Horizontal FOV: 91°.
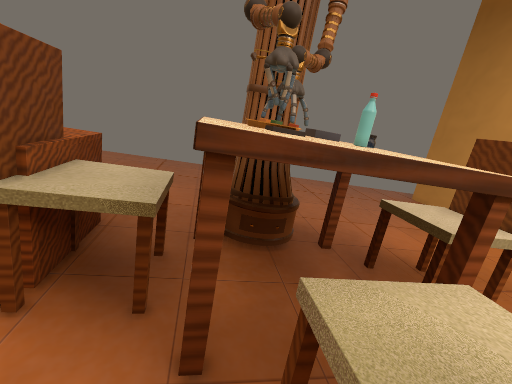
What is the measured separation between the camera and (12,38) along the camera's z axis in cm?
76.7

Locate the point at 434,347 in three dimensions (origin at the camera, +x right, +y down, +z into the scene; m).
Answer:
(0.303, 0.264, 0.430)

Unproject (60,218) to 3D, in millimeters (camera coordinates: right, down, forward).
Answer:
(-855, 116, 1109)

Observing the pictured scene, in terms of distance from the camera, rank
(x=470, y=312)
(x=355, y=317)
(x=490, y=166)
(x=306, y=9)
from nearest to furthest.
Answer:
(x=355, y=317) < (x=470, y=312) < (x=490, y=166) < (x=306, y=9)

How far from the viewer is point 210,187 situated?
60.7 cm

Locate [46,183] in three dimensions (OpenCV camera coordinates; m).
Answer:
(-0.686, -0.028, 0.830)

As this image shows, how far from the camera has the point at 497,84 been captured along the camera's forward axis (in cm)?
318.2

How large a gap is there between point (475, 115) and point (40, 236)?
464.0 centimetres

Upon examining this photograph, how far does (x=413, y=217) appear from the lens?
1308 millimetres

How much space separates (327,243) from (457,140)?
3.175 m

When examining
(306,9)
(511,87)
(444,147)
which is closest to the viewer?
(306,9)

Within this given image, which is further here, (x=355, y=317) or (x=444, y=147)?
(x=444, y=147)

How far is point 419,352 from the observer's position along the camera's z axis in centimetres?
41.3

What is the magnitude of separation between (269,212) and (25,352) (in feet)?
3.843

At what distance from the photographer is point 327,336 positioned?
0.432m

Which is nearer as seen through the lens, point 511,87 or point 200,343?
point 200,343

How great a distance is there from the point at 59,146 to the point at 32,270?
49.0 cm

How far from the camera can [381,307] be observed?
0.511 meters

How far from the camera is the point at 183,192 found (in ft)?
7.999

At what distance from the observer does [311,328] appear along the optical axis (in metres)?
0.488

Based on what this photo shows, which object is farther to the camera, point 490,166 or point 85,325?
point 490,166

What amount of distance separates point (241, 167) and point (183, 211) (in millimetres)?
633

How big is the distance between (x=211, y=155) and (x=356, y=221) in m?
2.265
